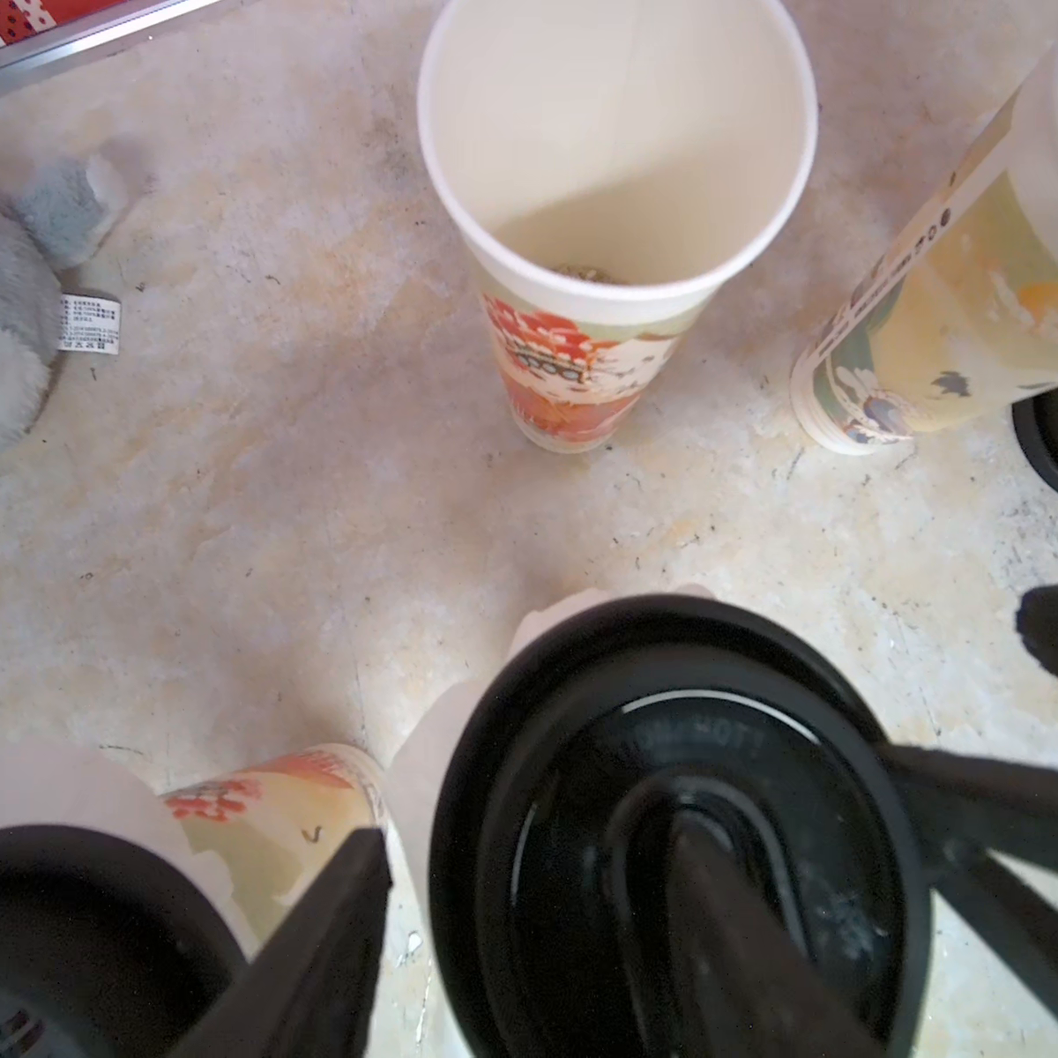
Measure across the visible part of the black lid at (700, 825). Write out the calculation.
True size ≈ 7.5 cm
Edge pixels: (434, 828), (908, 824)
Size in pixels = √((908 − 434)² + (828 − 824)²) = 474 px
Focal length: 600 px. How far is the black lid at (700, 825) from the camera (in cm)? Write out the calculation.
Depth = focal length × true size / size in pixels = 600 × 7.5 / 474 = 9.5 cm
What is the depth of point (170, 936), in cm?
10.3
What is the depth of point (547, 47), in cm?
15.1
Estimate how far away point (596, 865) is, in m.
0.092
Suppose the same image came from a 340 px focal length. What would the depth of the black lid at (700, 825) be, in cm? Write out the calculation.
Depth = focal length × true size / size in pixels = 340 × 7.5 / 474 = 5.4 cm
